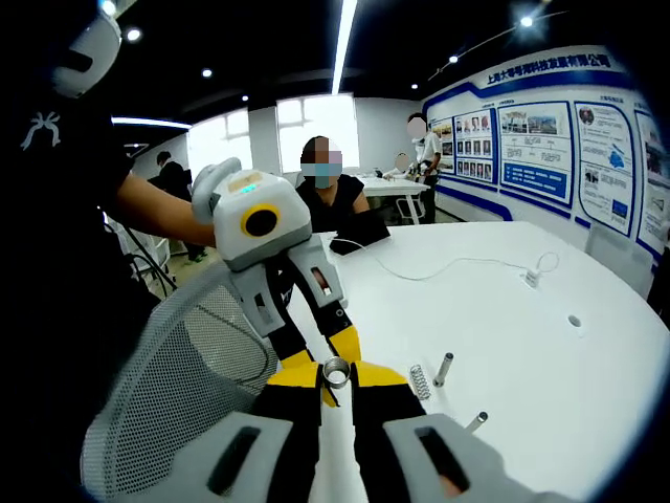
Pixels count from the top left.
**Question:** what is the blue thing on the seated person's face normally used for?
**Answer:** it covers the nose and mouth to help stop germs spreading.

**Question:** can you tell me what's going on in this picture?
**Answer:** two grippers with yellow tips meet at a small metal ring over a white table, with people and wall posters in the background of an office-like room.

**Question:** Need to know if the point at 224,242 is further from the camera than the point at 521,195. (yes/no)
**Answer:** no

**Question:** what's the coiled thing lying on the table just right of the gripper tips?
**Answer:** a metal spring

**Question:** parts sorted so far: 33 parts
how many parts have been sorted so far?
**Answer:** 33 parts

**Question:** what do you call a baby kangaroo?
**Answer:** a joey

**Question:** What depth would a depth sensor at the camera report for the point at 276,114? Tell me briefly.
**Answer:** Estimated at 383.3 centimetres.

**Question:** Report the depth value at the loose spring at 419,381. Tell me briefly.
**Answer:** Its depth is about 24.9 centimetres.

